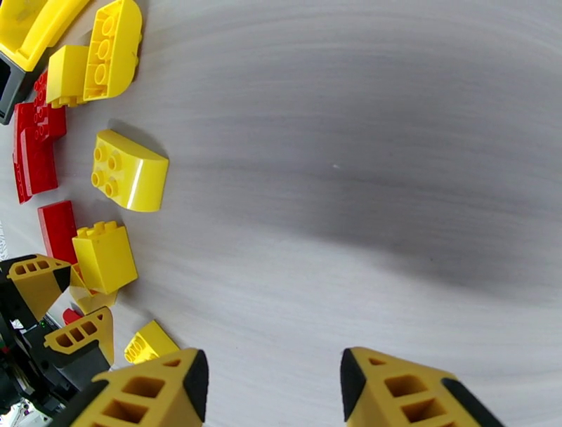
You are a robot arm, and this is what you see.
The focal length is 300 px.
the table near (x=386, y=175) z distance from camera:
11.0 cm
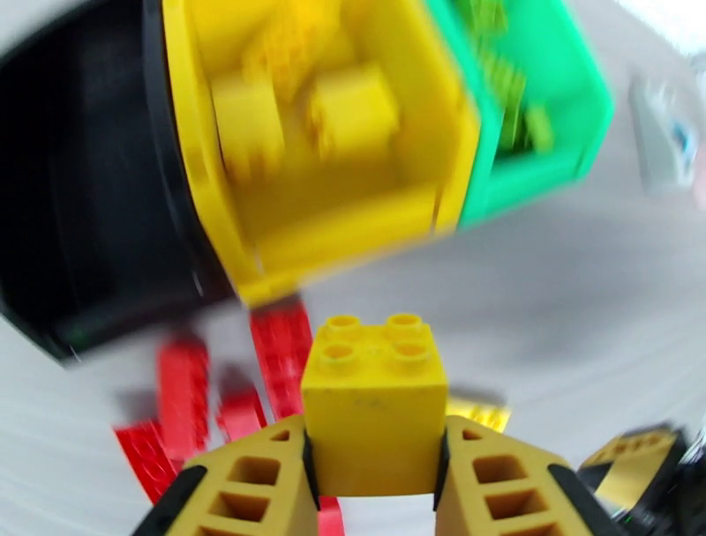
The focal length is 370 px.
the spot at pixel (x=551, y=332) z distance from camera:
26.2 cm
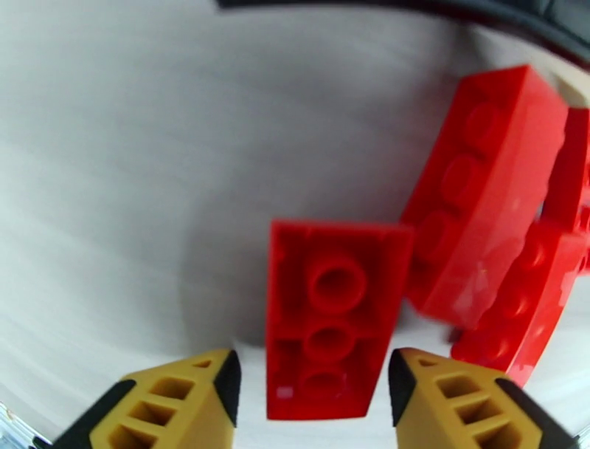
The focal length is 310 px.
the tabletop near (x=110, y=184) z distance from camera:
7.8 cm
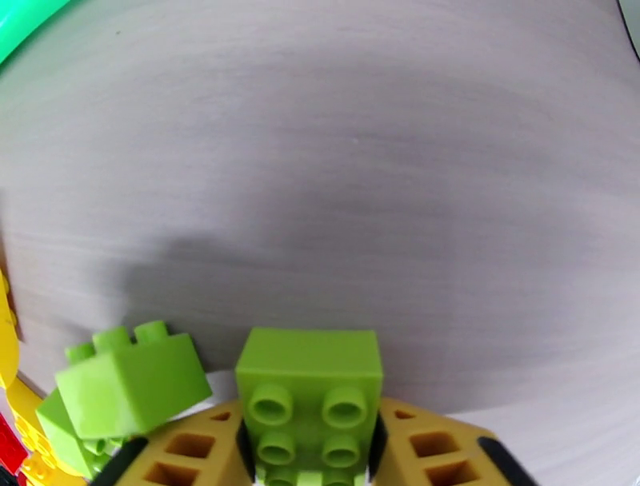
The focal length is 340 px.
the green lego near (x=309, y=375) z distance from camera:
6.6 cm
